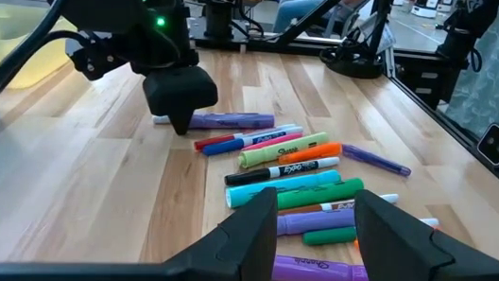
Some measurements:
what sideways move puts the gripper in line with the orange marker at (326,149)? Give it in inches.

Right by 1.1 in.

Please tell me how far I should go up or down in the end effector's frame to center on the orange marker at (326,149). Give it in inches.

Down by 2.9 in.

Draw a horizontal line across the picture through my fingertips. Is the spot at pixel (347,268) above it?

No.

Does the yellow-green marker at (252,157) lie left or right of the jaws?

Left.

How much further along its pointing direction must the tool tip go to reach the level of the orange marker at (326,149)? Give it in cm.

About 26.3 cm.

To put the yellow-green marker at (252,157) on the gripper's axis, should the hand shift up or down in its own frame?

Down.

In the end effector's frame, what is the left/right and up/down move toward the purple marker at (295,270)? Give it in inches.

Left by 0.4 in, down by 4.2 in.

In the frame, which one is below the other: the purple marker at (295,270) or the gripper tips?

The purple marker at (295,270).

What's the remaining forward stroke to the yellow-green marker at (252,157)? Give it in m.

About 0.224 m.

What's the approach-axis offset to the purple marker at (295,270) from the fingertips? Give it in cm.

About 8.9 cm.

